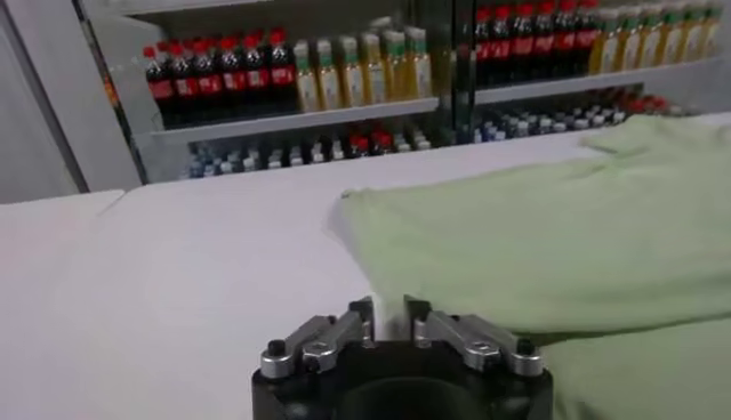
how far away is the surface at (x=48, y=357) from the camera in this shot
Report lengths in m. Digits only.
0.247
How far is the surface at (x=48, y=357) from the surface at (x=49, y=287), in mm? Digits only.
99
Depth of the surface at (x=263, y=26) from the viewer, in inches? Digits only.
51.9
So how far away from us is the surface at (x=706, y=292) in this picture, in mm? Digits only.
244
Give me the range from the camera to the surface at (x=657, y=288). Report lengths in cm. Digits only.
25.2
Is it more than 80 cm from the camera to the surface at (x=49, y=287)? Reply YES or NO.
NO.
